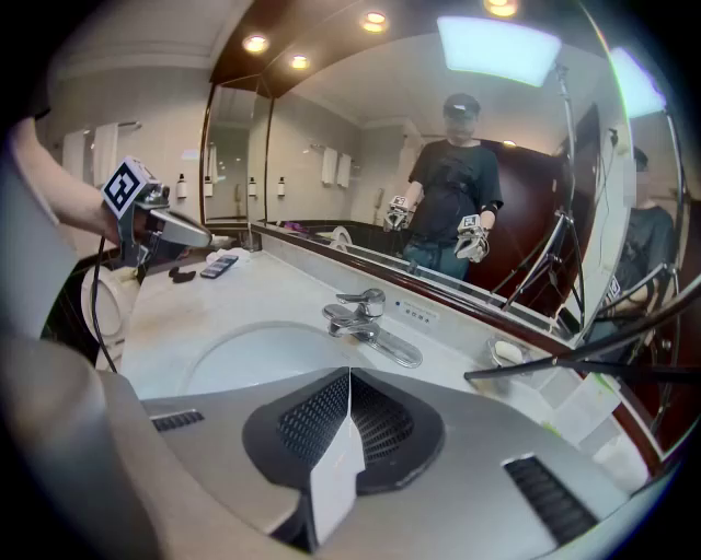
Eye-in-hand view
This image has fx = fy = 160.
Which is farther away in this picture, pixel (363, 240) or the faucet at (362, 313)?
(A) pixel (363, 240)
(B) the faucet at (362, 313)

A

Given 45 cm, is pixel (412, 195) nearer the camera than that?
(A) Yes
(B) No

B

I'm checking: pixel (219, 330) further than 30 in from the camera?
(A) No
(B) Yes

A

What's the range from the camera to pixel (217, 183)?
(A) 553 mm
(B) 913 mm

B

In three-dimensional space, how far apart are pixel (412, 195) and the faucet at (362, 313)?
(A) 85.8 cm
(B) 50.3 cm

A

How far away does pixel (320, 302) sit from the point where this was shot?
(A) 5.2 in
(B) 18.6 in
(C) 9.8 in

B

